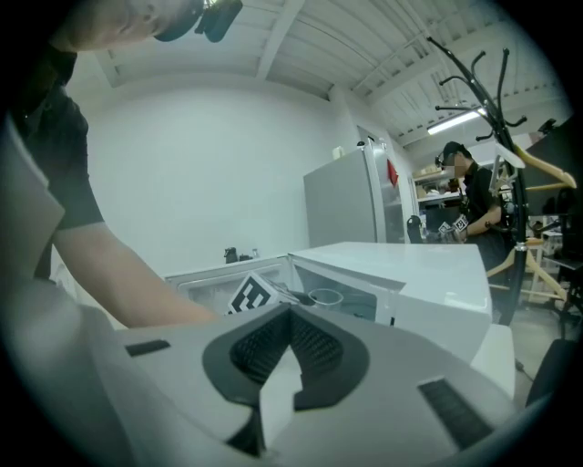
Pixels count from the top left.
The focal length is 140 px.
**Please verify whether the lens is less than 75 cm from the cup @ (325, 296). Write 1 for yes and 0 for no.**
1

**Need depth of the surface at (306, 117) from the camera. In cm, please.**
approx. 116.7 cm

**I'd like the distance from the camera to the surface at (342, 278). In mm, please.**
approx. 236 mm

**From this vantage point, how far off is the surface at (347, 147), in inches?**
approx. 49.8 in

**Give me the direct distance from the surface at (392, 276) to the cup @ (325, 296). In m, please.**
approx. 0.191 m

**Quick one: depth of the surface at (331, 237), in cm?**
approx. 86.7 cm

